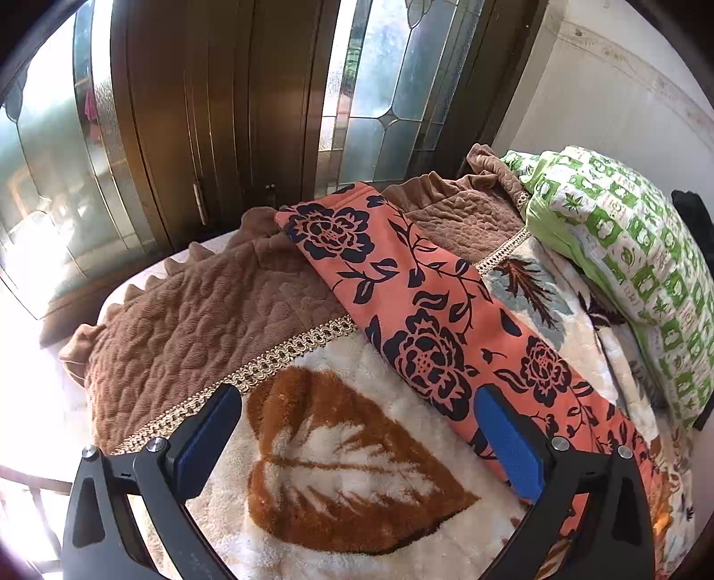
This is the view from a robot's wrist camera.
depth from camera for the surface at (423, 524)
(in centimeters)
Approximately 12.7 cm.
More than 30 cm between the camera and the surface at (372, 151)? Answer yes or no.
Yes.
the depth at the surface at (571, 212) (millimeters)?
Approximately 236 mm.
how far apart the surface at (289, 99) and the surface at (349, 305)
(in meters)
Approximately 0.476 m.
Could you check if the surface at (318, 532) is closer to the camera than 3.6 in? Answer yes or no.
No.
